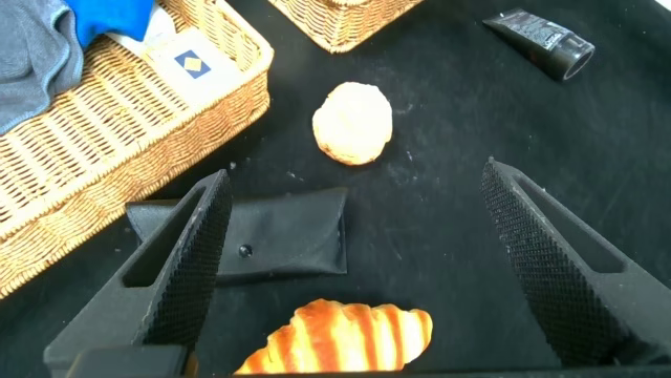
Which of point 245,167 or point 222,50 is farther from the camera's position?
point 222,50

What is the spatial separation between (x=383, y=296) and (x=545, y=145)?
10.64 inches

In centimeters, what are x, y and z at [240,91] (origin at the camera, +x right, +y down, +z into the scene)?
(-7.6, -8.2, 29.0)

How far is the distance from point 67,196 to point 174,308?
7.88 inches

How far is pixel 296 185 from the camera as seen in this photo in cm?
31.8

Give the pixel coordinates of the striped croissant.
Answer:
[346,338]

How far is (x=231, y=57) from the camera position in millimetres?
337

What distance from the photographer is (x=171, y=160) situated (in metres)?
0.28

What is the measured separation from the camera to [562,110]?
419 mm

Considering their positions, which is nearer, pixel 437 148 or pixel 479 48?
pixel 437 148

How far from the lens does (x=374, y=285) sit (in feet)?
0.95

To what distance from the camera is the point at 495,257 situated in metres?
0.32

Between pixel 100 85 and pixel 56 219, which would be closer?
pixel 56 219

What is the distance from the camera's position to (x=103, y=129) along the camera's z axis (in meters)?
0.30

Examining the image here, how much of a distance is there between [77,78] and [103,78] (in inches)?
0.89

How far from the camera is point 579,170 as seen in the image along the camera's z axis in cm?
38.4

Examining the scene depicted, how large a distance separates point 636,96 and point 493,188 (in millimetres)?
507

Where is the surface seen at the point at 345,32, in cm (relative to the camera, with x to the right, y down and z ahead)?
(1.8, -17.3, 37.5)

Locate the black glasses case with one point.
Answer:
(272, 244)
